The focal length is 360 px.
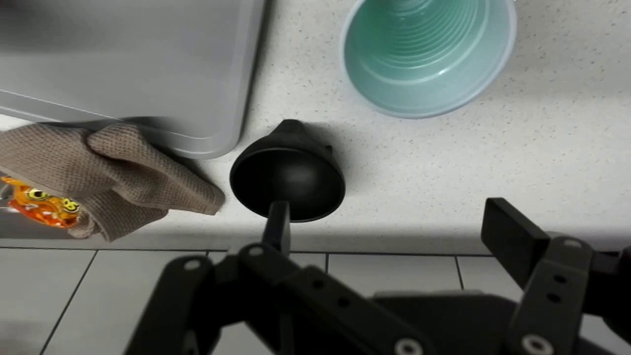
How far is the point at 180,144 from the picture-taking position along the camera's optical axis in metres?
0.41

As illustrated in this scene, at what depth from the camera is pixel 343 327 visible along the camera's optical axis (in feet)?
0.25

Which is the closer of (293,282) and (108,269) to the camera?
(293,282)

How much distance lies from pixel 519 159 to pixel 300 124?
0.823 feet

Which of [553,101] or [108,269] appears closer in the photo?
[553,101]

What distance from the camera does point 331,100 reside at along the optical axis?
366 mm

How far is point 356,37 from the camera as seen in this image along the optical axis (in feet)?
0.72

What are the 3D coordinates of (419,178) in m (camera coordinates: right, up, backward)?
(0.124, -0.006, -0.443)

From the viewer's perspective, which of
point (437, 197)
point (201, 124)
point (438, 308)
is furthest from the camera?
point (437, 197)

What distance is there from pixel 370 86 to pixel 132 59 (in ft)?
0.80

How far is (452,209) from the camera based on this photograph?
0.48 metres

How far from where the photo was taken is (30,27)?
324 mm

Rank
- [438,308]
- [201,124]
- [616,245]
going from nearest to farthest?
1. [438,308]
2. [201,124]
3. [616,245]

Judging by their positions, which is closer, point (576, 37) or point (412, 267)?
point (576, 37)

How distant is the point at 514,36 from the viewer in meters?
0.19

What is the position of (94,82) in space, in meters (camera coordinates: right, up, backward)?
(-0.226, 0.092, -0.364)

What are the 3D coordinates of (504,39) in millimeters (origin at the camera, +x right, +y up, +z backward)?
(99, 72, -193)

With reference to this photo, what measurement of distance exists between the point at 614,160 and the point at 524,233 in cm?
37.8

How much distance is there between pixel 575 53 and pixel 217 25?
313mm

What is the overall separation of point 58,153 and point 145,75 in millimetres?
119

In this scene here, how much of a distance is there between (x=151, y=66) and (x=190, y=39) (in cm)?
5.4

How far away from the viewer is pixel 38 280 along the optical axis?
0.59 m

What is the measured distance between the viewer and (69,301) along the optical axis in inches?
22.16
